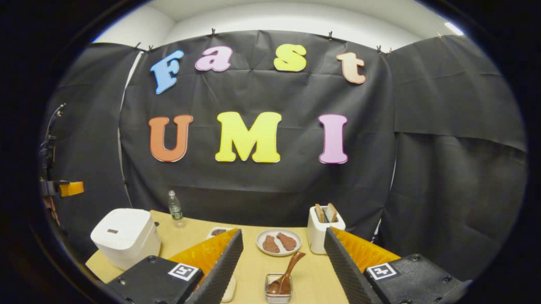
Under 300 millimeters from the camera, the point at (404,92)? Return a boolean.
False
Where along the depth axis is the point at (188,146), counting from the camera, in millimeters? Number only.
858
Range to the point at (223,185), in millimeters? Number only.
877
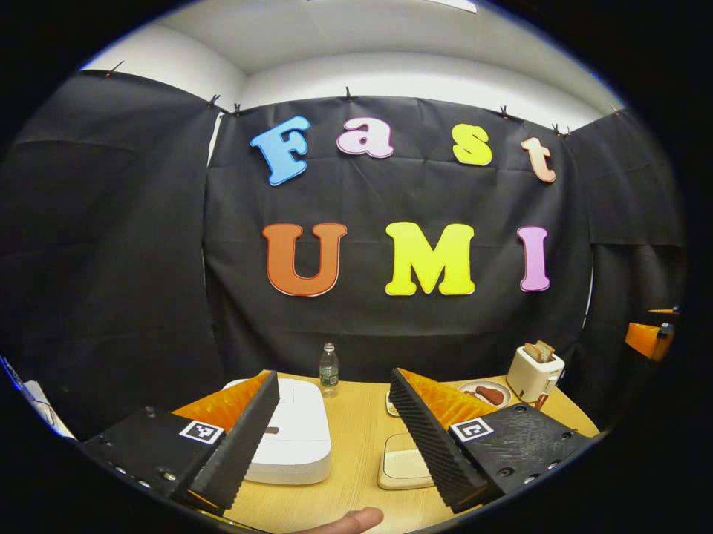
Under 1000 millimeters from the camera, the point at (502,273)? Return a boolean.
True
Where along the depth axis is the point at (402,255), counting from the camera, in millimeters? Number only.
814
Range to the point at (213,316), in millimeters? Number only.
811
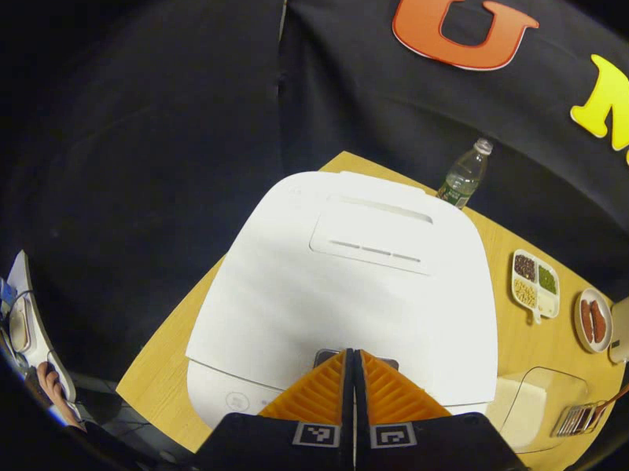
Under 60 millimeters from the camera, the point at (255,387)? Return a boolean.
False
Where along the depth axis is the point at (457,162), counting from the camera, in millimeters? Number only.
358
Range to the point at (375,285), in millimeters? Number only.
196
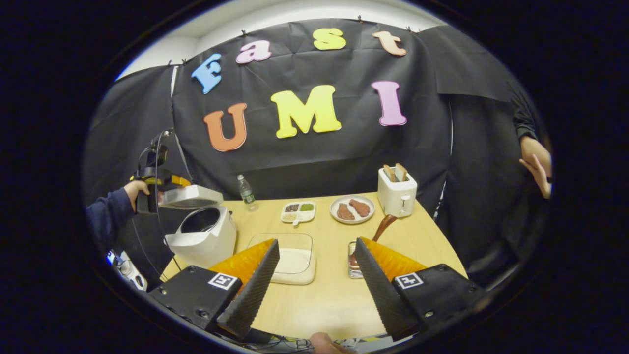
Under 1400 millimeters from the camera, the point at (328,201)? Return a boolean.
True
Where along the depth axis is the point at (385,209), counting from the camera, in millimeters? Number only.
626
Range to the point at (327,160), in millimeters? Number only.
876
